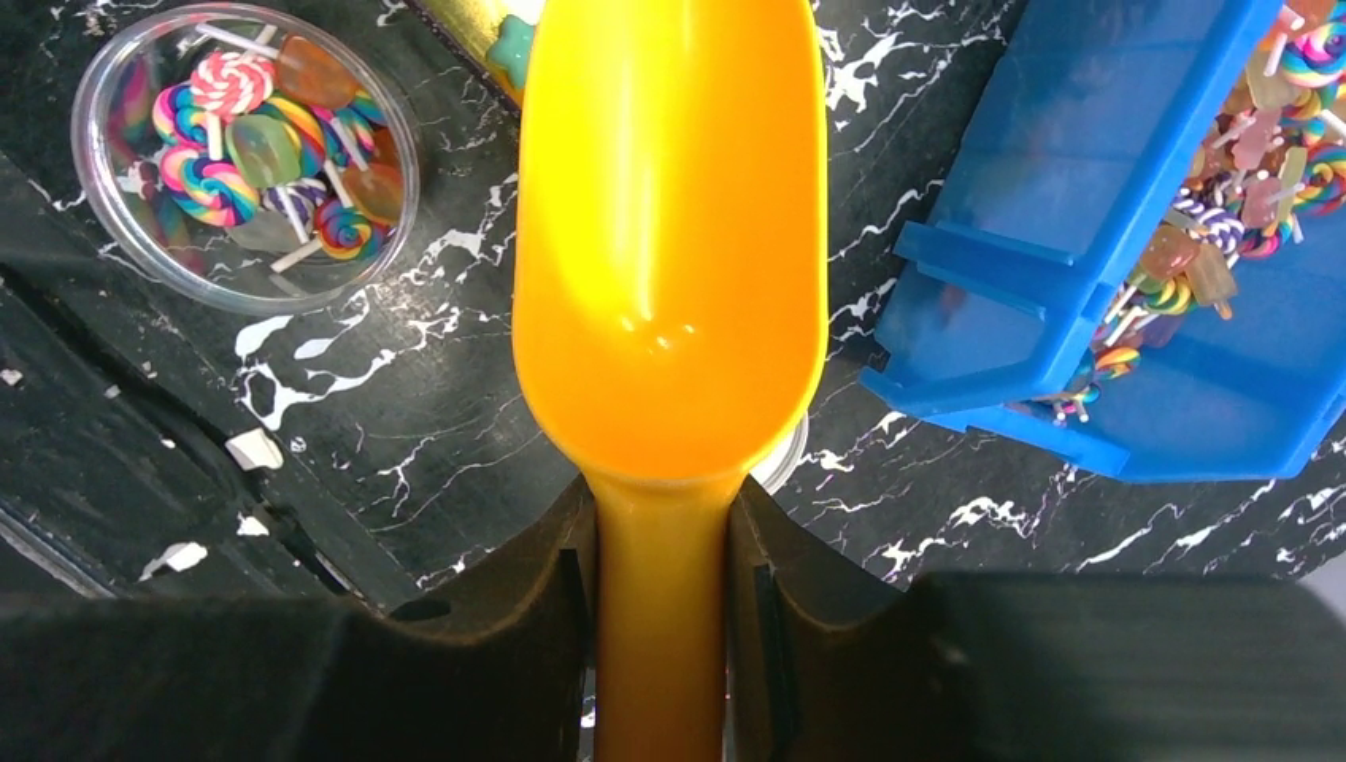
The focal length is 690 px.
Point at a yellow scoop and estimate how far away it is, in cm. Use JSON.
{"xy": [667, 238], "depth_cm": 14.8}
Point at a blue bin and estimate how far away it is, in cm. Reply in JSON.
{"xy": [1081, 191], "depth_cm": 23.2}
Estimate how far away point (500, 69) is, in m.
0.24
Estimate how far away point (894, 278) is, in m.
0.32
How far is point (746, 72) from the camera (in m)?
0.14
